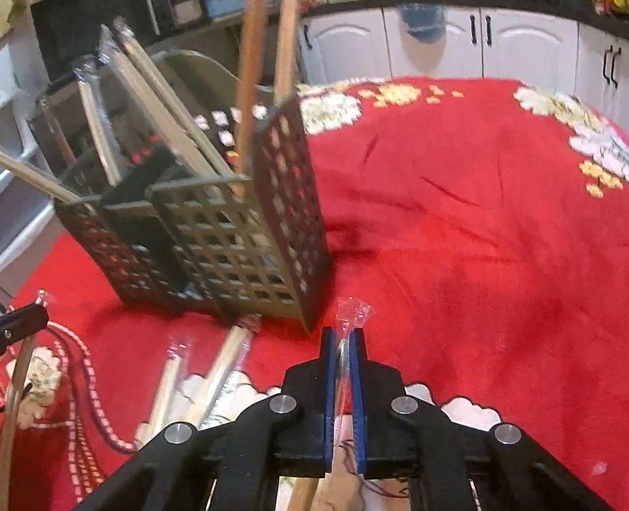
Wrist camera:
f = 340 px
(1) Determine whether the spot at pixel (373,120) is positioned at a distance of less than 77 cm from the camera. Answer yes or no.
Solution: yes
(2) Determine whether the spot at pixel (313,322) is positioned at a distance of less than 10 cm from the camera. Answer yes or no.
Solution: no
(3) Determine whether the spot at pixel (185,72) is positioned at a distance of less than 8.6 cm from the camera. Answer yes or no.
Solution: no
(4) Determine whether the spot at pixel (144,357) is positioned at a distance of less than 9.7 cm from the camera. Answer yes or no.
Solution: no
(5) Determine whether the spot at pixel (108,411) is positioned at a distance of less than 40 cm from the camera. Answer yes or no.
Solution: yes
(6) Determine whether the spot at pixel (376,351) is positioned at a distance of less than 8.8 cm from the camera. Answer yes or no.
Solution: no
